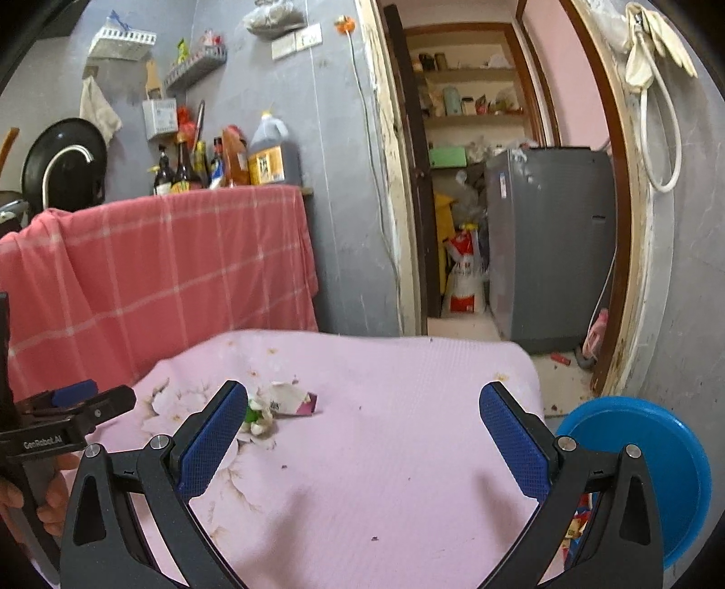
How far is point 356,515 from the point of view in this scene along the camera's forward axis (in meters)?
0.125

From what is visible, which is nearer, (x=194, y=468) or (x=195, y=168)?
(x=194, y=468)

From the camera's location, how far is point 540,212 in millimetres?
833

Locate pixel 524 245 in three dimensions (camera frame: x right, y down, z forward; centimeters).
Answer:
(61.4, -21.1, 89.6)

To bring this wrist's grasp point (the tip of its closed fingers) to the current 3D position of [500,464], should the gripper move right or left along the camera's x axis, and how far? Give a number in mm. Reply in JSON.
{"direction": "right", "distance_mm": 90}

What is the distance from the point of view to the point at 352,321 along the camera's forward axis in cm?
81.3

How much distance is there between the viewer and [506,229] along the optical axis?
99.2 cm

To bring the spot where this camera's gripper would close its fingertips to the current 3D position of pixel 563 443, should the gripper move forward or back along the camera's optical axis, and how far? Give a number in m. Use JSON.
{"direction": "back", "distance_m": 0.071}

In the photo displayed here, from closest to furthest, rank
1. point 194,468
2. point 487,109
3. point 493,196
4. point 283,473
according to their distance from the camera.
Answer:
point 194,468 → point 283,473 → point 493,196 → point 487,109

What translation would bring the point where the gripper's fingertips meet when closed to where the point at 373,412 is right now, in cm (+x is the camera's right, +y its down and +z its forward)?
(1.0, 5.4, 8.9)

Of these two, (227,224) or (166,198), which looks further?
(227,224)

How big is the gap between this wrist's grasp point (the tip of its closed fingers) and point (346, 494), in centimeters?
8.2

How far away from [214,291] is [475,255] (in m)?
1.418

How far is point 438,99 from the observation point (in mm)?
1511

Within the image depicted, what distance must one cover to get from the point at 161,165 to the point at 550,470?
40.18 inches

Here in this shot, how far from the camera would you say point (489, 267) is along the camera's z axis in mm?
1414

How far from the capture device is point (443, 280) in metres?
1.617

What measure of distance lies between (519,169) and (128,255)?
43.77 inches

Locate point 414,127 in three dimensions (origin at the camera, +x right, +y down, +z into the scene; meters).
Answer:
(0.299, -0.953, 1.281)

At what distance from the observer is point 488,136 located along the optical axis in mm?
1529

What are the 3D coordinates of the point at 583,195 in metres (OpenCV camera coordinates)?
(0.851, -0.405, 0.748)

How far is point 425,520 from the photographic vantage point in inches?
4.56

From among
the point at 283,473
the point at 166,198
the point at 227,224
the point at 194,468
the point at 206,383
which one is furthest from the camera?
the point at 227,224

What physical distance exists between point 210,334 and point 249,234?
0.664 ft

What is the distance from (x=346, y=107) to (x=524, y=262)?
811mm

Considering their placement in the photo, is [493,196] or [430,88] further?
[430,88]

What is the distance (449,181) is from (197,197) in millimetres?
1499
